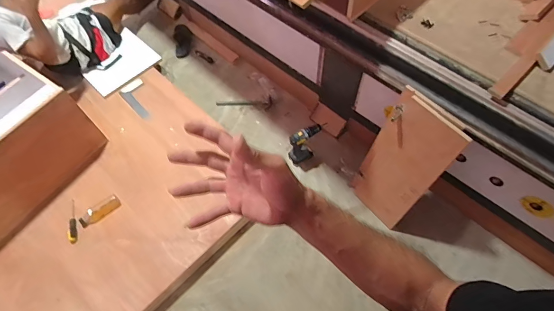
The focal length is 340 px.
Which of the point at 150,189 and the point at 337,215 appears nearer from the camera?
the point at 337,215

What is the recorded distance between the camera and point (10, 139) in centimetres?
139.7

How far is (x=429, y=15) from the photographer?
1.294m

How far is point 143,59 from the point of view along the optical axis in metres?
2.015

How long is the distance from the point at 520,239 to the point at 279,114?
1.269 m

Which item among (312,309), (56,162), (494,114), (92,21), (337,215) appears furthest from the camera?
(92,21)

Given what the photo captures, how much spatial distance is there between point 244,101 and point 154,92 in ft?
1.654

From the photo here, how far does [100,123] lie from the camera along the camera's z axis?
1835mm

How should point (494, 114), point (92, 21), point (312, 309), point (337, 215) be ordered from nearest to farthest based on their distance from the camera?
point (337, 215)
point (494, 114)
point (312, 309)
point (92, 21)

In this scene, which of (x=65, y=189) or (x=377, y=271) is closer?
(x=377, y=271)

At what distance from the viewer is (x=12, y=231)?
5.011 ft

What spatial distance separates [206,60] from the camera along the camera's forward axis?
2.162 m

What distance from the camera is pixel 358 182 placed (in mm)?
1591

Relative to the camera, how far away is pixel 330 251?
1.481 ft

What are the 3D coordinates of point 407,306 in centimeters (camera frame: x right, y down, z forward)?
(17.1, 19.7, 44.9)

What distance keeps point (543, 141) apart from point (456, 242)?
655mm

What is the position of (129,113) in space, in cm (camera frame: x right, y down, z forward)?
(-79.1, -22.5, 184.4)

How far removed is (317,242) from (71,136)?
4.989ft

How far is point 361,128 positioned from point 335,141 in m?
0.152

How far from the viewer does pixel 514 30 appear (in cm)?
119.6

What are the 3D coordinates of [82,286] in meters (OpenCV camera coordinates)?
(-0.814, 0.546, 1.435)

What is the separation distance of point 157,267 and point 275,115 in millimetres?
1004

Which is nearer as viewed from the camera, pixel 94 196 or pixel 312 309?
pixel 312 309
